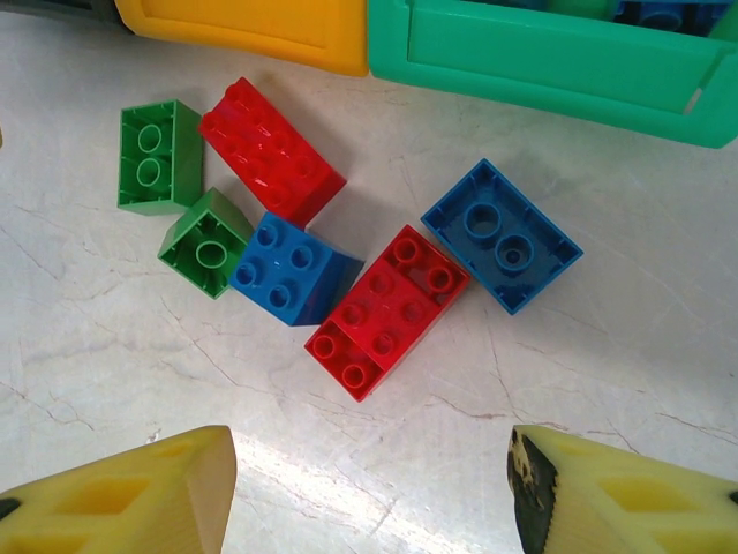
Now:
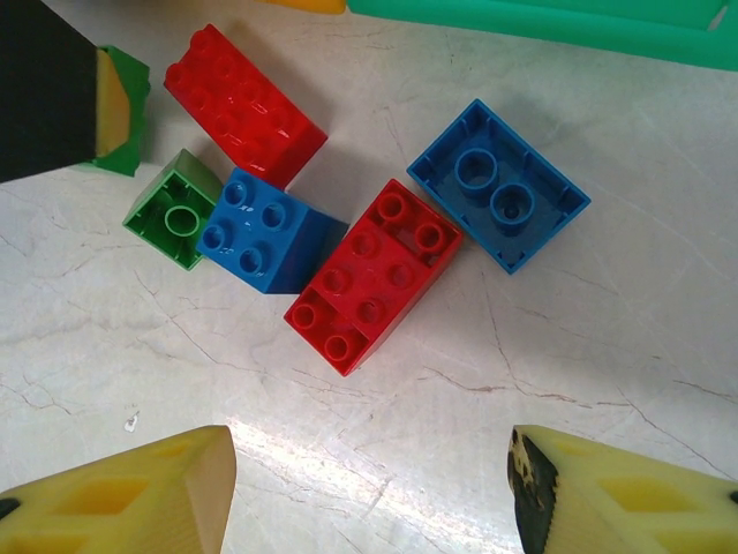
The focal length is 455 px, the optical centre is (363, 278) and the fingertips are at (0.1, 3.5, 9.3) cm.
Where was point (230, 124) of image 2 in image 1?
[260, 169]
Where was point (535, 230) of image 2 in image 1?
[534, 275]
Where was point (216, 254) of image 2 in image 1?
[247, 289]
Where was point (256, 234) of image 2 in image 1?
[284, 273]
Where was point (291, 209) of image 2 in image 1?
[317, 252]
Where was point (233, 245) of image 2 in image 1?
[263, 281]
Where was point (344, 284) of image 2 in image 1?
[361, 318]
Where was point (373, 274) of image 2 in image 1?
[387, 310]
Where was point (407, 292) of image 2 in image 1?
[418, 327]
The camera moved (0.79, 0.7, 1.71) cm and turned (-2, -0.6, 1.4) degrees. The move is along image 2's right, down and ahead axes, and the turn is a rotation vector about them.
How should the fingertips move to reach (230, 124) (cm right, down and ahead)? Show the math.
In image 1: (260, 169)
Lens distortion: small
Corrected for the turn = (260, 169) rotated by (2, 0.6, -1.4) degrees = (261, 155)
Parallax in x = 261 - 230 = 31 px
Pixels from centre = 261 - 363 = -102 px
Depth = (focal length * move right - pixels from centre * move ahead) / parallax = (455 * 0.79 - (-102) * 1.71) / 31 = (359.45 - (-174.42)) / 31 = 533.87 / 31 = 17.2 cm
Right of the camera = (x - centre x) * depth / focal length = (230 - 363) * 17.2 / 455 = -5.0 cm
Down from the camera = (y - centre y) * depth / focal length = (124 - 278) * 17.2 / 455 = -5.8 cm
Offset = (right, down, depth) - fingertips = (-5.0, -5.8, 17.2) - (0.1, 3.5, 9.3) = (-5.1, -9.3, 7.9) cm
Between the fingers? no
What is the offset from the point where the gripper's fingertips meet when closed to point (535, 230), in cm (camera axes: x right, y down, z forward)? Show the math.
In image 1: (534, 275)
Lens distortion: small
Corrected for the turn = (534, 275) rotated by (2, 0.6, -1.4) degrees = (539, 255)
Parallax in y = 255 - 230 = 25 px
Pixels from centre = 255 - 278 = -23 px
Depth = (focal length * move down - pixels from centre * move ahead) / parallax = (455 * 0.7 - (-23) * 1.71) / 25 = (318.5 - (-39.33)) / 25 = 357.83 / 25 = 14.3 cm
Right of the camera = (x - centre x) * depth / focal length = (535 - 363) * 14.3 / 455 = 5.4 cm
Down from the camera = (y - centre y) * depth / focal length = (230 - 278) * 14.3 / 455 = -1.5 cm
Offset = (right, down, depth) - fingertips = (5.4, -1.5, 14.3) - (0.1, 3.5, 9.3) = (5.3, -5.0, 5.0) cm
Between the fingers? no
